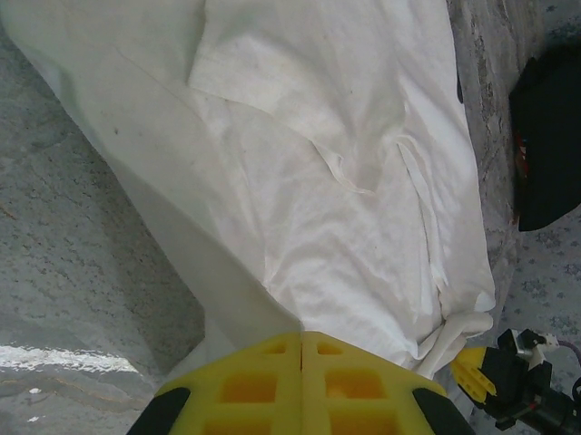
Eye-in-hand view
1. From the camera, how far is pixel <201, 198> in centimeters? Round it. Number only.
19
2. What's the camera's distance to pixel <227, 370> in centimeters? Round it. Number only.
7
3. I'd like to know the distance between pixel <326, 130> and pixel <95, 287>. Answer in centimeters. Round it. Number only.
17
